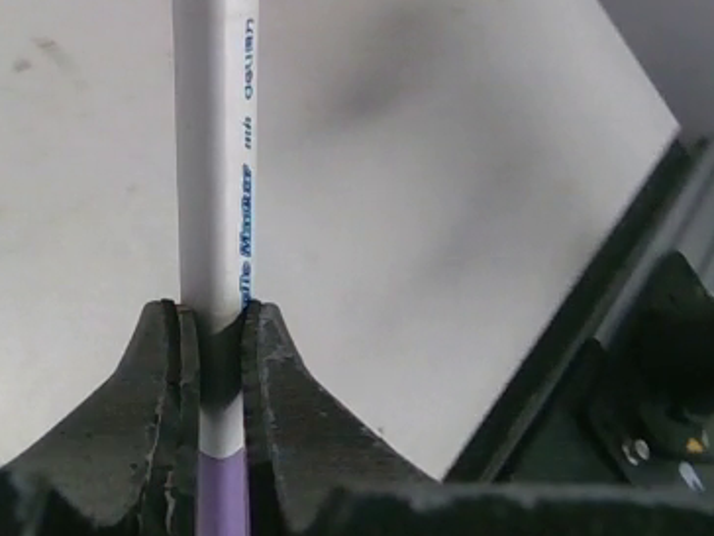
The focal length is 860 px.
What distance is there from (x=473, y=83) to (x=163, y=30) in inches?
8.66

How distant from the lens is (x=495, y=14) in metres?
0.56

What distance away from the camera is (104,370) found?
27.3cm

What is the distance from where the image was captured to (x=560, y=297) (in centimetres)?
49.3

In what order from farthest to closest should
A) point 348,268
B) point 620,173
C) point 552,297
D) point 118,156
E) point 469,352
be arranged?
point 620,173 > point 552,297 > point 469,352 > point 348,268 > point 118,156

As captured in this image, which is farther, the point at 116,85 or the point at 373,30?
the point at 373,30

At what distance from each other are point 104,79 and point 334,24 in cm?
15.3

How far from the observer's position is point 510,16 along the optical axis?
1.874ft

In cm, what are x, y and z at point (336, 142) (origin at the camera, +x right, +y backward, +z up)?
(-1.1, -39.7, 5.9)

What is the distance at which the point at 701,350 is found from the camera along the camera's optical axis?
49.5cm

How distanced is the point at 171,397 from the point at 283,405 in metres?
0.01

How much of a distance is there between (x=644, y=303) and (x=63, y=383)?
389 millimetres

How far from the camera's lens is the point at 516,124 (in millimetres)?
527

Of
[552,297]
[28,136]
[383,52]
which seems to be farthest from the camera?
[552,297]

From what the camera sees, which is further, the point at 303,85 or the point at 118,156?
the point at 303,85

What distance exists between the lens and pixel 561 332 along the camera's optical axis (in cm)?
48.0

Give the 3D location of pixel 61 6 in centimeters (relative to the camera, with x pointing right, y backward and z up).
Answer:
(-11.2, -30.6, 9.9)

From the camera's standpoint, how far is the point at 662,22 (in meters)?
0.75

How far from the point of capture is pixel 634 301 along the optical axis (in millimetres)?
541

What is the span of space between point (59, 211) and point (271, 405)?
20.8 cm

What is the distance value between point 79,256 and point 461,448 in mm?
196

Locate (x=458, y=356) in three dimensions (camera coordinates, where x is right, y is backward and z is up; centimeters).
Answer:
(4.5, -40.9, -4.0)

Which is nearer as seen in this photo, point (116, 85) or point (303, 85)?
point (116, 85)
